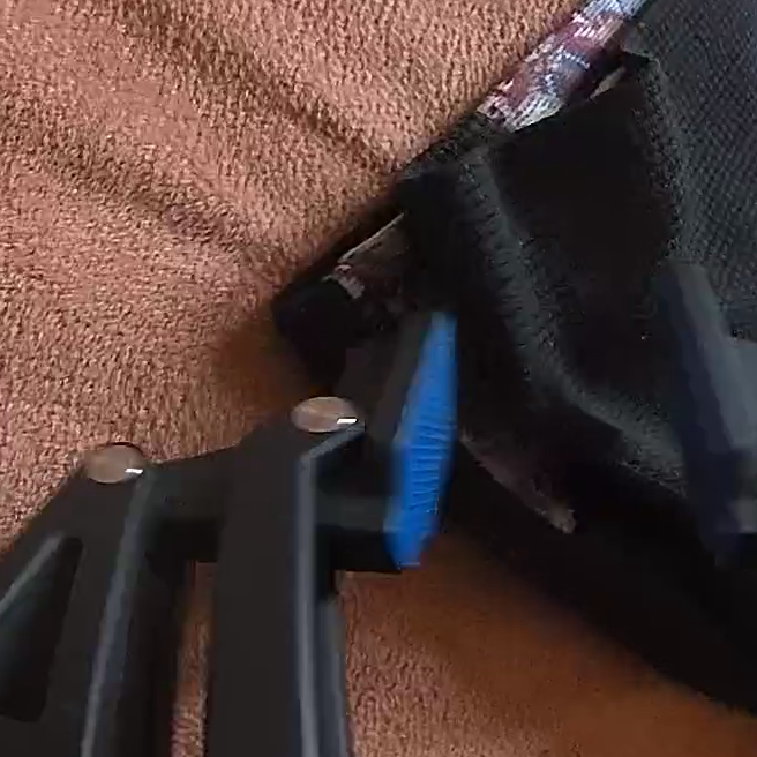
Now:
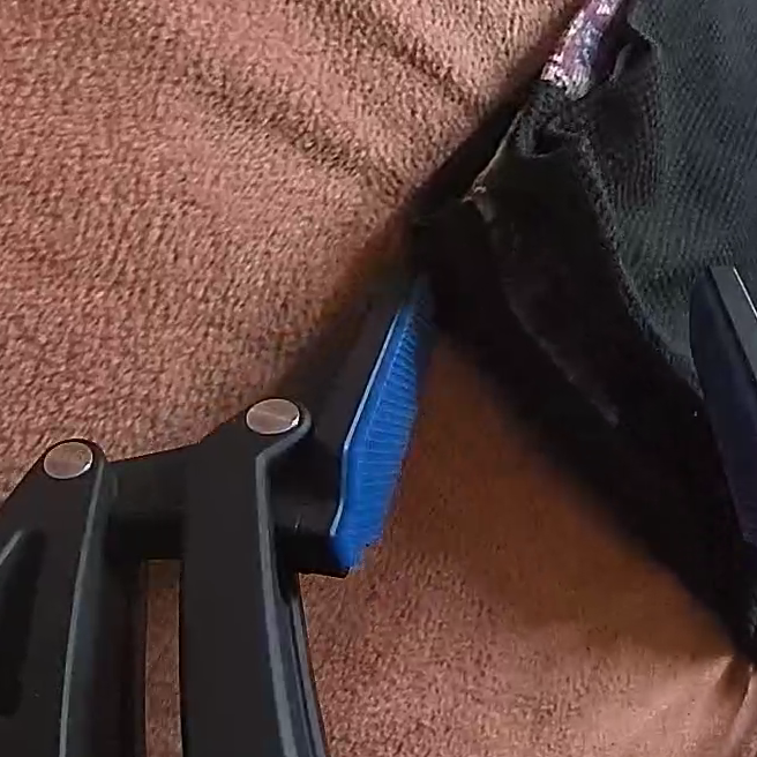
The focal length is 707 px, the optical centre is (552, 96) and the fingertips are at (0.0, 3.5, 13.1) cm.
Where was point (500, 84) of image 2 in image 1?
[426, 144]
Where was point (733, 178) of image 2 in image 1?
out of view
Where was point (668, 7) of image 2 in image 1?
[680, 33]
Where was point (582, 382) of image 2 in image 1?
[516, 483]
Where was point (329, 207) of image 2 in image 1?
[197, 286]
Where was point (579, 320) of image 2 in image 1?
[511, 405]
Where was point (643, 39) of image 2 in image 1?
[642, 61]
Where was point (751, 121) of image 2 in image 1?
out of view
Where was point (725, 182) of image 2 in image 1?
[754, 229]
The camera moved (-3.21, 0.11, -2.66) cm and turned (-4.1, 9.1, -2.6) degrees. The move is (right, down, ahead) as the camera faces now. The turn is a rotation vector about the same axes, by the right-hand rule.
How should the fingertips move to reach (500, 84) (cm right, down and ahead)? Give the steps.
Match in image 1: (426, 144)
Lens distortion: small
Corrected for the turn = (426, 144) rotated by (4.1, -9.1, 2.6) degrees = (305, 86)
Disparity in x = 305 - 500 = -195 px
Pixels from centre = 305 - 552 = -247 px
Depth = (focal length * move right - pixels from centre * move ahead) / disparity = (707 * (-3.21) - (-247) * (-2.66)) / (-195) = (-2269.47 - 657.02) / (-195) = -2926.49 / (-195) = 15.0 cm
Right of the camera = (x - centre x) * depth / focal length = (500 - 552) * 15.0 / 707 = -1.1 cm
Down from the camera = (y - centre y) * depth / focal length = (84 - 96) * 15.0 / 707 = -0.3 cm
From the fingertips = (right, down, depth) - fingertips = (-1.1, -0.3, 15.0) - (0.0, 3.5, 13.1) = (-1.1, -3.8, 1.9) cm
Is that point where the fingertips would close? no
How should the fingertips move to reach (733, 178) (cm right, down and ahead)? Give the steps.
Match in image 1: out of view, so can't triangulate
Depth by eye: about 19.8 cm
Right of the camera: about 5.2 cm
Down from the camera: about 2.4 cm
From the fingertips = (right, down, depth) - fingertips = (5.2, 2.4, 19.8) - (0.0, 3.5, 13.1) = (5.2, -1.1, 6.7) cm
Is that point where the fingertips would close? no
